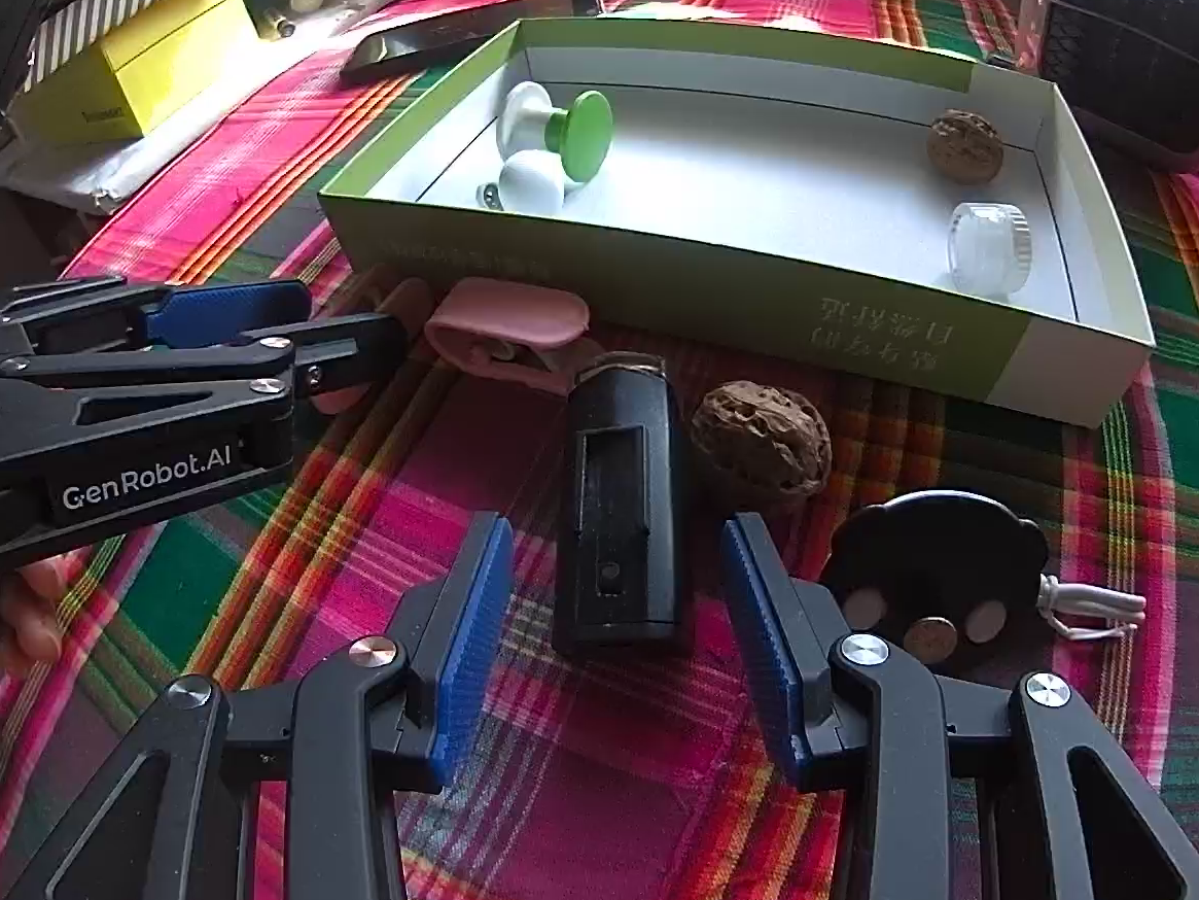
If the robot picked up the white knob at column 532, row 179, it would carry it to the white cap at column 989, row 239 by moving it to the right in the frame.
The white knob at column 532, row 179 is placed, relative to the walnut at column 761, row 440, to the left in this shot.
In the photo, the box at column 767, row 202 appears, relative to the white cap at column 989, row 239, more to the left.
